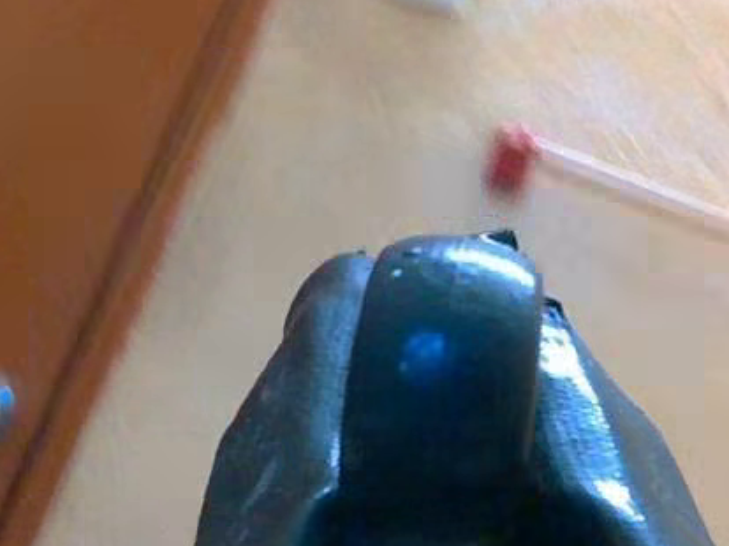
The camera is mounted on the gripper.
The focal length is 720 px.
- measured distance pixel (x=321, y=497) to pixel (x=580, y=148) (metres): 0.575
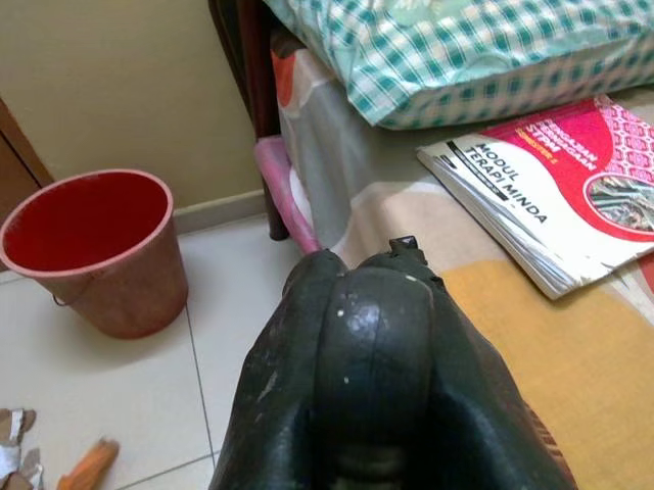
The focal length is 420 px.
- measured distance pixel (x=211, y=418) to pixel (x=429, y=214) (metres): 0.645
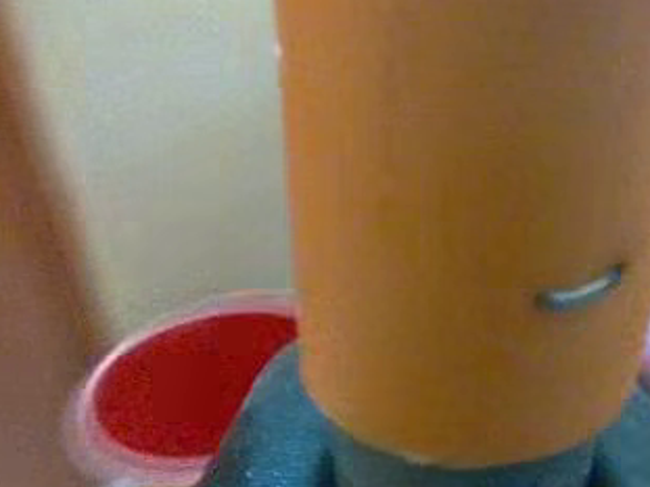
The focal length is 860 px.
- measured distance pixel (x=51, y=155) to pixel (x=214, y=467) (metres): 0.889
